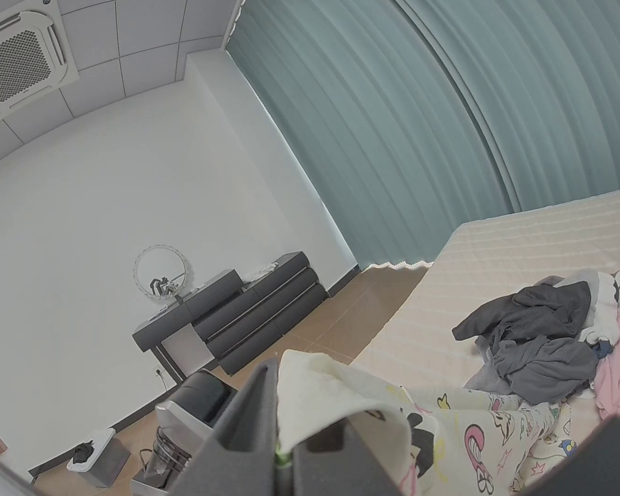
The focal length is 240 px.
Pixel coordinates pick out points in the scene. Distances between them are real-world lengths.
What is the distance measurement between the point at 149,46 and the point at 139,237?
181.3 cm

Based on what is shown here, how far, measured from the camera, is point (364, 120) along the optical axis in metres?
1.606

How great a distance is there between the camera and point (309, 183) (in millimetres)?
2414

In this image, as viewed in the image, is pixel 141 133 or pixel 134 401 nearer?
pixel 134 401

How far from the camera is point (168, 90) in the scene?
6.785 ft

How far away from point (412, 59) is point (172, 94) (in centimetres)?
242.4

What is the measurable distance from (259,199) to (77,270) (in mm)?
1879

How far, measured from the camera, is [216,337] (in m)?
1.806

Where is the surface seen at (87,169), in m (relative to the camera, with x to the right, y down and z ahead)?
(-2.079, -0.734, 1.604)

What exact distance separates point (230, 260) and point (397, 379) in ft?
6.408

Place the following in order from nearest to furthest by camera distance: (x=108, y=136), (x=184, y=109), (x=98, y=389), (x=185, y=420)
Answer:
(x=185, y=420) → (x=98, y=389) → (x=108, y=136) → (x=184, y=109)

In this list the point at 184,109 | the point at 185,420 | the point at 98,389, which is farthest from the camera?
the point at 184,109

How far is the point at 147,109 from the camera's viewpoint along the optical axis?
6.363ft

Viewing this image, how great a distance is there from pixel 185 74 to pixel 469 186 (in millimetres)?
2964

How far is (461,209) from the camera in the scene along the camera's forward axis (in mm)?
1441

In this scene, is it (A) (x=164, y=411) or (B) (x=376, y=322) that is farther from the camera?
(B) (x=376, y=322)

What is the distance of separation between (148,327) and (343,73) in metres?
2.377

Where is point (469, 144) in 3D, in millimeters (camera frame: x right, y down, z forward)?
(935, -576, 1194)

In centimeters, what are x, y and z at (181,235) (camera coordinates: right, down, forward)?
(-119.8, -10.5, 204.1)

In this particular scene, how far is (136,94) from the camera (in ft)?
6.170

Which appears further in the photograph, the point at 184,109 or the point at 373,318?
the point at 184,109

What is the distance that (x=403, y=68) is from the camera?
1186 mm

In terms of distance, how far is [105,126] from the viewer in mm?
1701
